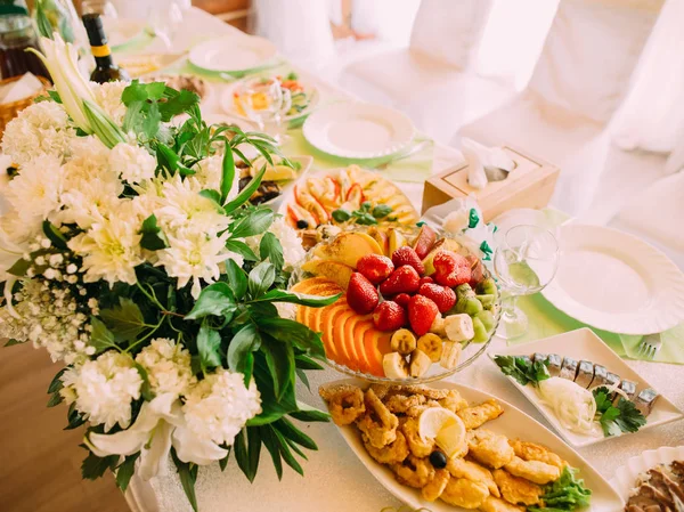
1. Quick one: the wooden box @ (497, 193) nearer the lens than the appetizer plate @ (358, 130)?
Yes
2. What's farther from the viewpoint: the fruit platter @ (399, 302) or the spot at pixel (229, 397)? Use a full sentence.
As for the fruit platter @ (399, 302) and the spot at pixel (229, 397), the farther away is the fruit platter @ (399, 302).
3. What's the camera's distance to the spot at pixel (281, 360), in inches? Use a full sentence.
The spot at pixel (281, 360) sits 33.0 in from the camera.
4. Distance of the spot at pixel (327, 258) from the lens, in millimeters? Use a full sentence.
The spot at pixel (327, 258) has a depth from the camera of 1090 mm.
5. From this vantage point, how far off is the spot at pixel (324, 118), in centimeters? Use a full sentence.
Measured from the camera, the spot at pixel (324, 118) is 156.8 cm away.
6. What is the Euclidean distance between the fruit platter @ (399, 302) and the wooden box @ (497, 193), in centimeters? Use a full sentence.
Taking depth into account, the fruit platter @ (399, 302) and the wooden box @ (497, 193) are 36.9 cm apart.
